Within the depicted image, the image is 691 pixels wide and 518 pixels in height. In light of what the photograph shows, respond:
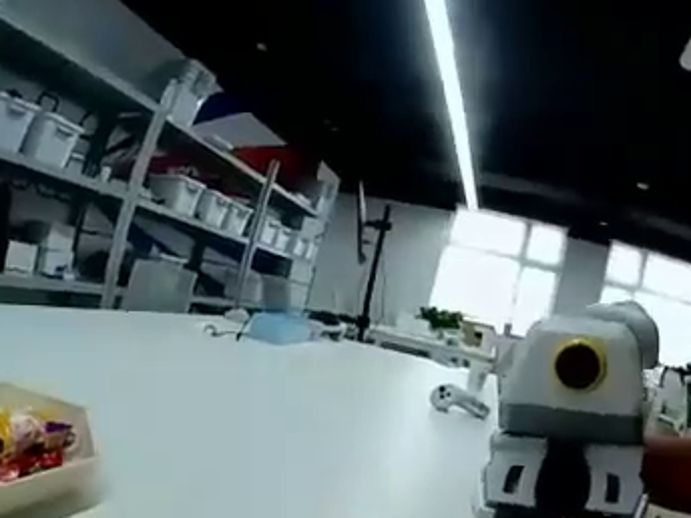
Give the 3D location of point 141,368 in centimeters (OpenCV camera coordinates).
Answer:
(-36.8, 16.7, 67.1)

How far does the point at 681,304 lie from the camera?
4438 millimetres

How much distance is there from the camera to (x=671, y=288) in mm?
4529

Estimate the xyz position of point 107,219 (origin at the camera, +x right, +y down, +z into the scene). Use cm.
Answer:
(-174.7, -35.7, 273.3)

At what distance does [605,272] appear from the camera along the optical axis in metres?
5.003

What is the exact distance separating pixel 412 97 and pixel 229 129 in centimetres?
169.8

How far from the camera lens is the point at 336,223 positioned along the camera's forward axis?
572.1 centimetres

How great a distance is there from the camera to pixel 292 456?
44.7cm

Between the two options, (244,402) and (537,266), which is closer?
(244,402)

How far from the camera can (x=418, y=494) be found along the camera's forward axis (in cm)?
39.2

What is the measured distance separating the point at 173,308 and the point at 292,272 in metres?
2.401

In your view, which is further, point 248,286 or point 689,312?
point 689,312

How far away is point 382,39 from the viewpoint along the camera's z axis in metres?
2.916

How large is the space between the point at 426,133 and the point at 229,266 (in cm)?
236.7

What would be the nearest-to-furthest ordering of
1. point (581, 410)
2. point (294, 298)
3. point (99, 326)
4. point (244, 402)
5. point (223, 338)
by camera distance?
point (581, 410) → point (244, 402) → point (99, 326) → point (223, 338) → point (294, 298)

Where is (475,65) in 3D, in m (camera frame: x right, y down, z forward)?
(0.852, -1.475, 2.832)

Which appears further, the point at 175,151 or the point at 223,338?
the point at 175,151

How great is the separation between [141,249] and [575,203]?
4588 mm

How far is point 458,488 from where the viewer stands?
0.419 m

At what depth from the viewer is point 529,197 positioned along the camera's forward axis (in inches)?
191.03

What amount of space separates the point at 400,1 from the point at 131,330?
2.506 meters

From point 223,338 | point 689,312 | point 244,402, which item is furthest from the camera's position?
point 689,312

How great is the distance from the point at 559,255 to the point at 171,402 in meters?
5.723
